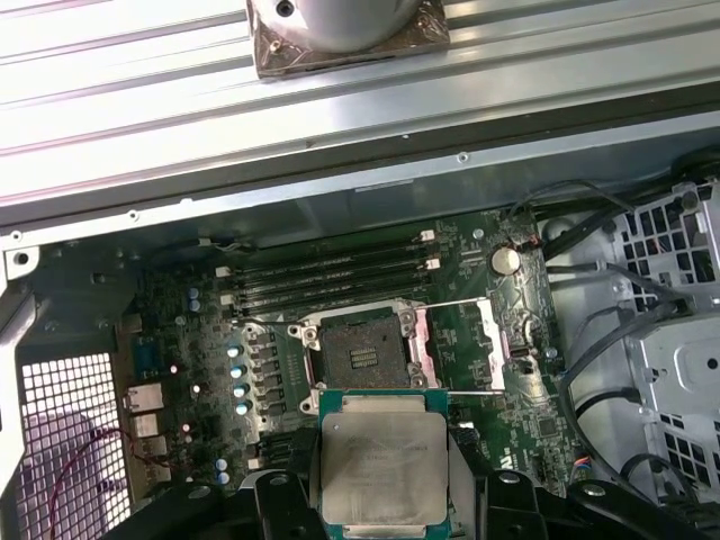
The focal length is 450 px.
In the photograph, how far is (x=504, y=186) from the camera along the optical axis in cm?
26.8

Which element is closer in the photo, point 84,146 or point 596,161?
point 596,161

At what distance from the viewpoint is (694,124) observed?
0.181 m

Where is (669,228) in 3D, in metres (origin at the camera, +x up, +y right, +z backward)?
(0.029, 0.198, -0.280)

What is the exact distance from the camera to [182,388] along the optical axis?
0.324 meters

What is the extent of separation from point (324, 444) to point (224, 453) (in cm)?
19.7

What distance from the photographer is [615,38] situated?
351mm

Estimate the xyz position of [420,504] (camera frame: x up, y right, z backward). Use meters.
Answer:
(-0.079, 0.022, -0.153)

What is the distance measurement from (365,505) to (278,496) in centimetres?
6.2

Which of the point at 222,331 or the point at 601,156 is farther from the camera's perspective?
the point at 222,331

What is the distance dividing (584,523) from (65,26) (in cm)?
48.2

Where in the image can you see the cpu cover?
[459,342]

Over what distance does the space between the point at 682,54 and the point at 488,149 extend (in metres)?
0.285

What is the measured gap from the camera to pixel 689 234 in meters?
0.265

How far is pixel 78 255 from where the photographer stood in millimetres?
228

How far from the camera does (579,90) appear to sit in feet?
1.147

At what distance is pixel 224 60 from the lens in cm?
36.8

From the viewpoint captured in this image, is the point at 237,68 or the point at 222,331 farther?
the point at 237,68
